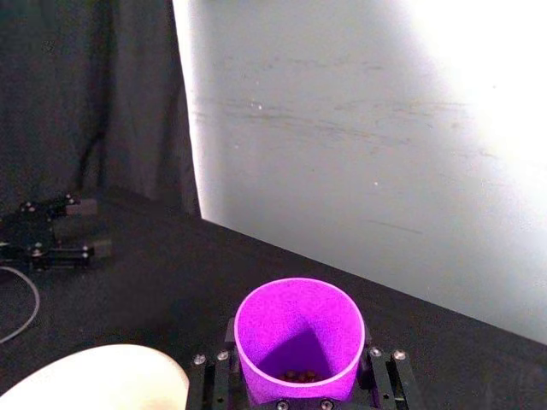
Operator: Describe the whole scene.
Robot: A purple cup with small dark reddish pieces at the bottom is held by a black gripper at the bottom of the view, beside a partly visible white round object. Another black gripper-like device and a grey cable are at the left on the black surface. Behind them are a dark curtain and a scuffed, pale grey panel lit brightly at the right.
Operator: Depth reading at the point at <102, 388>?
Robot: 25.8cm
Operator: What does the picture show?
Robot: A black gripper holds a purple cup with some small dark reddish pieces inside, over a black-covered surface.
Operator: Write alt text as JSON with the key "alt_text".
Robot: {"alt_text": "A bright purple cup held in a black gripper above a black surface, with part of a white round object at the lower left."}
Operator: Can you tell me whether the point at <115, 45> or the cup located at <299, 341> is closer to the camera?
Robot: The cup located at <299, 341>
